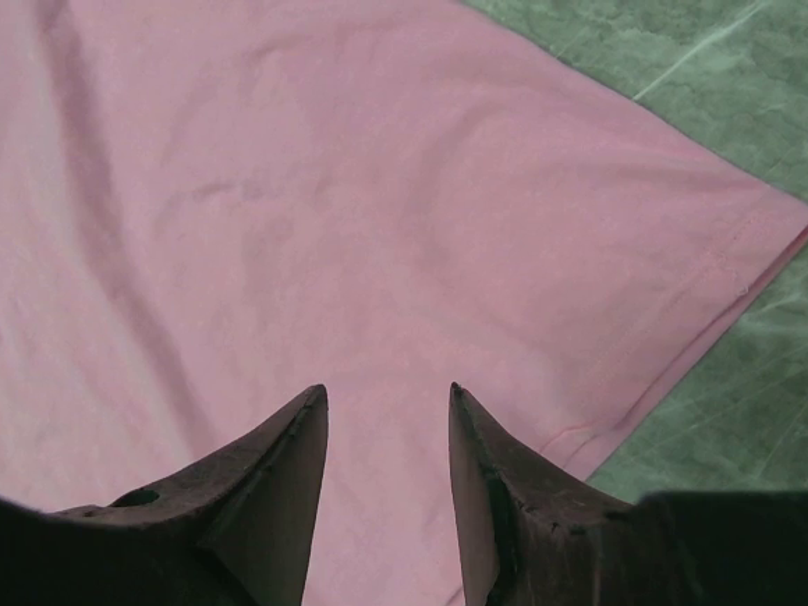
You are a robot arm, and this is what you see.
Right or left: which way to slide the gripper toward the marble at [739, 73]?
right
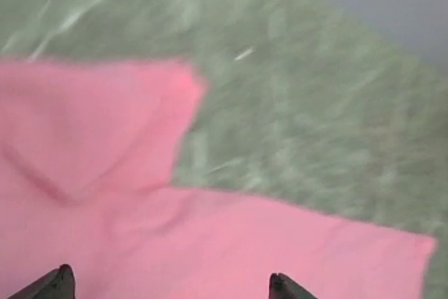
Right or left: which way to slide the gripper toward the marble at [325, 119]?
right
